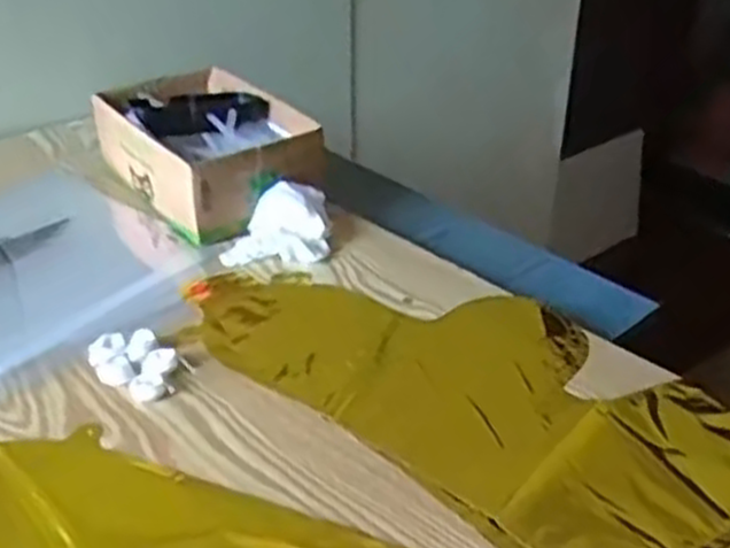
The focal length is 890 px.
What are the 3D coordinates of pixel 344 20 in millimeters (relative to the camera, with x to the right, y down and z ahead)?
(-24, -324, 1175)

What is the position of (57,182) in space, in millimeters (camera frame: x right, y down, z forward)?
(-275, -81, 834)

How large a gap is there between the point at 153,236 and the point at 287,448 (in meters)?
0.29

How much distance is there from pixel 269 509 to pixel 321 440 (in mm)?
63

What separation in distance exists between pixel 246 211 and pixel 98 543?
33.7 cm

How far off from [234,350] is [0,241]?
0.25m

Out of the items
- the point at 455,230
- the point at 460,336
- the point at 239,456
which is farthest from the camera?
the point at 455,230

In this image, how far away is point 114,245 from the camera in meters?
0.74

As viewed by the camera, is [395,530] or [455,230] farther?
[455,230]

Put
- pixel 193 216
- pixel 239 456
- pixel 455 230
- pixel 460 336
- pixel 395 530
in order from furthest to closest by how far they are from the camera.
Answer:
1. pixel 455 230
2. pixel 193 216
3. pixel 460 336
4. pixel 239 456
5. pixel 395 530

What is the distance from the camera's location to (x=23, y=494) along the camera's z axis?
1.628 feet

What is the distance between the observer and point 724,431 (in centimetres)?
52.8

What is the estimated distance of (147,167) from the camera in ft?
2.48

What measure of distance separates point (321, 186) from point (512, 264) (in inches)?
7.06

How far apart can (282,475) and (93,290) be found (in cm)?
26.5

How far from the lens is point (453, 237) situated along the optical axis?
81.1 centimetres

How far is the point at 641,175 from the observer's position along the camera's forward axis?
232.8 cm

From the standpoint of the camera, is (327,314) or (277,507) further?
(327,314)

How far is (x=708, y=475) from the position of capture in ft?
1.60

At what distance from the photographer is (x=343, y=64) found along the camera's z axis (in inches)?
47.35

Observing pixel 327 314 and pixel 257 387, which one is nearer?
pixel 257 387

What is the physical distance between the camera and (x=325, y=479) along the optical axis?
1.644ft

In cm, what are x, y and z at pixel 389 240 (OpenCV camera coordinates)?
(2.0, -2.7, 73.1)
